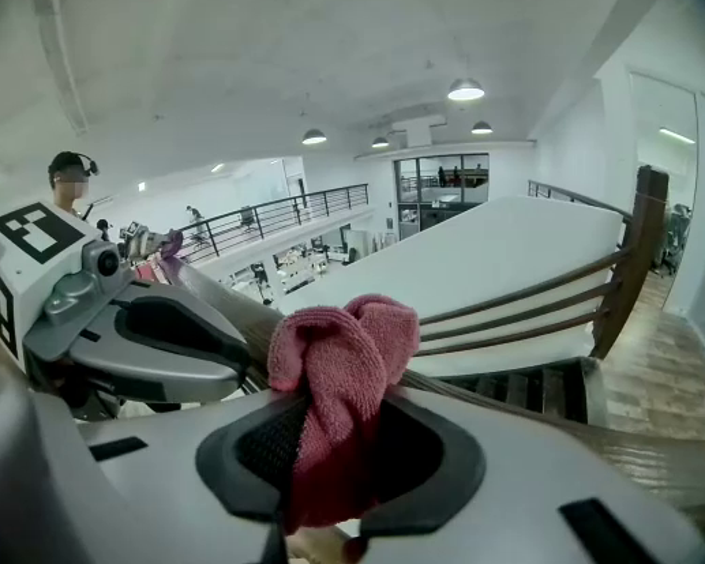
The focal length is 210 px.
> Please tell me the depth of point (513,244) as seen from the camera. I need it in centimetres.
122.8
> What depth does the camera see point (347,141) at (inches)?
253.2
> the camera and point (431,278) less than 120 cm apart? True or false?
False
